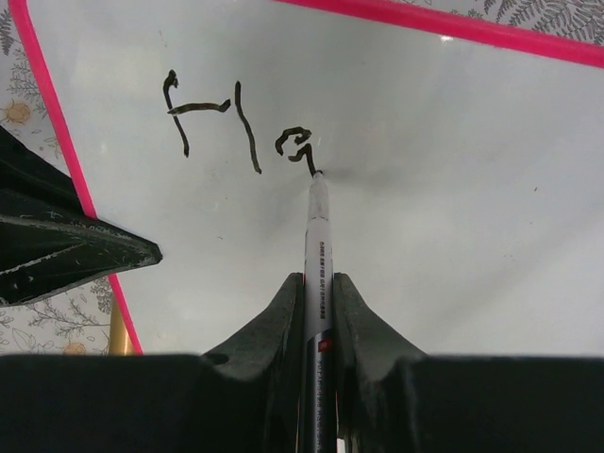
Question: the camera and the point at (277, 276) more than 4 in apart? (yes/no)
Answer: Yes

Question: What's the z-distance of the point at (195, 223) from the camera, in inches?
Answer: 8.5 in

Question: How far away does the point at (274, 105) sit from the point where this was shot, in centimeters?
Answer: 16.4 cm

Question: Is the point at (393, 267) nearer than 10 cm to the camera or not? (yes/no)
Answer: No

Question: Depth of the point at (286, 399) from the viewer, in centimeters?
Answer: 7.4 cm

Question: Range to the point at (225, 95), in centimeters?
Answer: 16.3 cm

